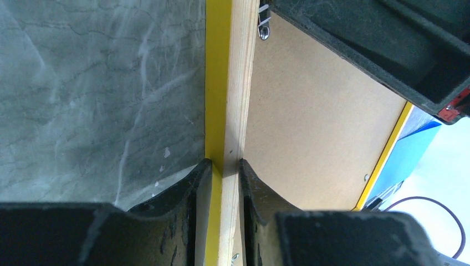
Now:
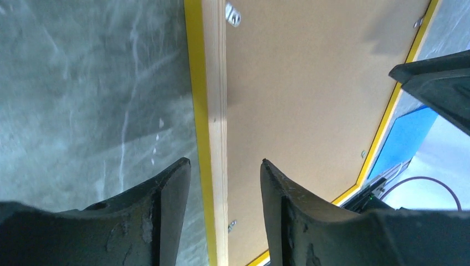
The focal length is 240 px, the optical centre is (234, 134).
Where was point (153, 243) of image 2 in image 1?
on the gripper
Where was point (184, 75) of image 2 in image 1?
[198, 97]
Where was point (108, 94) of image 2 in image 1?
[106, 120]
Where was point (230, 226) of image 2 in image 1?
[232, 260]
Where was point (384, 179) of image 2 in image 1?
[380, 199]
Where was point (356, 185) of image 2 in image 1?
[356, 208]
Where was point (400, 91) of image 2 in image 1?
[407, 114]
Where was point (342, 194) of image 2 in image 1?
hidden
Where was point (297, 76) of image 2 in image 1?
[315, 100]
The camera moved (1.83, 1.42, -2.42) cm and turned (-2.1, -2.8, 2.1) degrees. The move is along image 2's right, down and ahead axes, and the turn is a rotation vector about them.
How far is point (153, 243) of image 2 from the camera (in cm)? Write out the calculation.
Match in image 1: it moves with the camera, so can't triangulate
Depth by eye ≈ 8.1 cm
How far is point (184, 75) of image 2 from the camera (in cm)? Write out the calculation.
Match in image 1: (198, 97)
Lens distortion: small
With the camera's turn undone = (198, 97) rotated by (2.1, 2.8, -2.1) degrees = (208, 89)
Parallax in x = 208 - 184 = 24 px
Pixels from centre = 208 - 234 = -26 px
Depth = (focal length × move right - pixels from centre × move ahead) / parallax = (240 × 1.83 - (-26) × (-2.42)) / 24 = (439.2 - 62.92) / 24 = 376.28 / 24 = 15.7 cm
